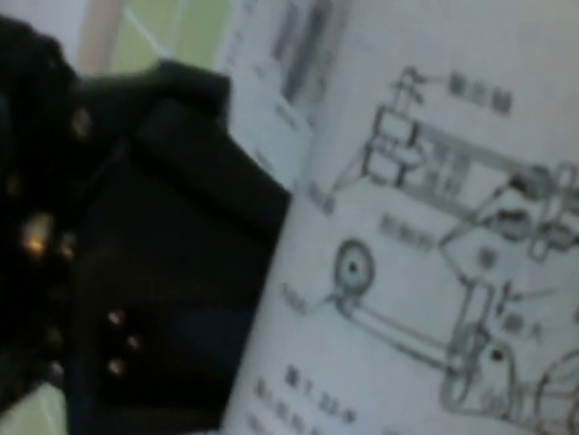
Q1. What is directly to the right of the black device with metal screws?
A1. A printed page with diagrams

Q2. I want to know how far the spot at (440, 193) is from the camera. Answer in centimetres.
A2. 11.3 cm

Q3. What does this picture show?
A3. A blurry close-up shows a black mechanical device with shiny metal screws beside a white printed page with line diagrams and labels.

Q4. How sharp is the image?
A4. It is quite blurry, so the small printed text is hard to read.

